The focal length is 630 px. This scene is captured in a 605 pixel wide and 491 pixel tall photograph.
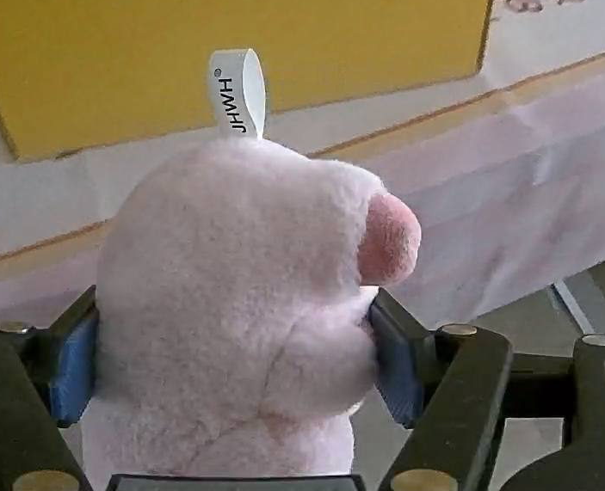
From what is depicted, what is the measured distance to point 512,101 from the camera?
0.313 m

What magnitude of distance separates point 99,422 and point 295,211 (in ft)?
0.173

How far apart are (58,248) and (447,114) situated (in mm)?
194

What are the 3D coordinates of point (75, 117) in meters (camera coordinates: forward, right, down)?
(0.279, -0.104, -0.058)

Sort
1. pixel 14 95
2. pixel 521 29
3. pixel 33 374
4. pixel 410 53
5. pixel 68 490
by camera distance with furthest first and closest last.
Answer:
pixel 521 29 > pixel 410 53 > pixel 14 95 > pixel 33 374 > pixel 68 490

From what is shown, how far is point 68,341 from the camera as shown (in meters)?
0.099

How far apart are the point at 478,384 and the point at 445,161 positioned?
22.1 centimetres

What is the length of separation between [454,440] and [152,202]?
71 millimetres

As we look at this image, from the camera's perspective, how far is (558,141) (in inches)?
11.70

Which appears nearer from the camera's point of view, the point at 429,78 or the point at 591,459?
the point at 591,459

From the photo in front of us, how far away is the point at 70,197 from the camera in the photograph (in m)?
0.282

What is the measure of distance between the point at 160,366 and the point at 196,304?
0.50 inches

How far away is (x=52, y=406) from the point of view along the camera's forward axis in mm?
92

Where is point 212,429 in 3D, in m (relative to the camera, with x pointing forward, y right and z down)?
(0.107, -0.015, 0.032)

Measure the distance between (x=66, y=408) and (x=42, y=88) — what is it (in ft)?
0.677

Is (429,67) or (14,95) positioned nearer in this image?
(14,95)

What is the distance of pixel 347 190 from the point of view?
0.113 m

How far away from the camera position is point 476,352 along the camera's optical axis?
91mm

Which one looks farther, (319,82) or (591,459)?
(319,82)

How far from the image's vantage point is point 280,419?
0.110m

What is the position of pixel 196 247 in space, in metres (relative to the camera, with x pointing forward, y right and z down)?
(0.110, -0.018, 0.000)

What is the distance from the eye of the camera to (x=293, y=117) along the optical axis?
1.006 ft

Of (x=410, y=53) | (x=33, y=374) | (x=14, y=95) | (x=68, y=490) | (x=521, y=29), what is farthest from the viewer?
(x=521, y=29)
